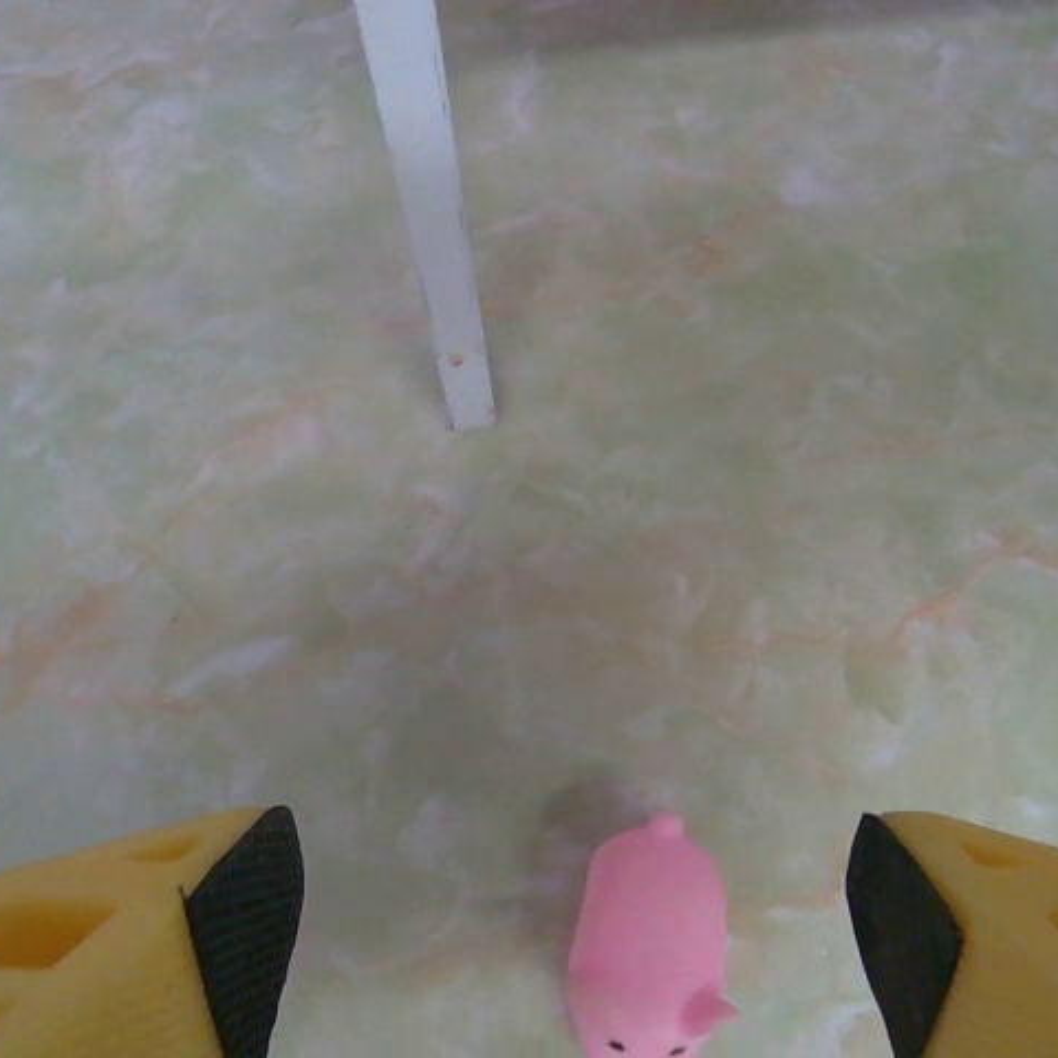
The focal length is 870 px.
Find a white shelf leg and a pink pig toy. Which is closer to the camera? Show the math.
White shelf leg: pixel (400, 31), depth: about 13.0 cm
Pink pig toy: pixel (649, 937), depth: about 16.3 cm
Comparison: 13.0 < 16.3
Closer to the camera: white shelf leg
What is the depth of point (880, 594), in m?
0.218
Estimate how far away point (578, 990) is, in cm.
16.4
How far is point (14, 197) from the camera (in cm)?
26.5
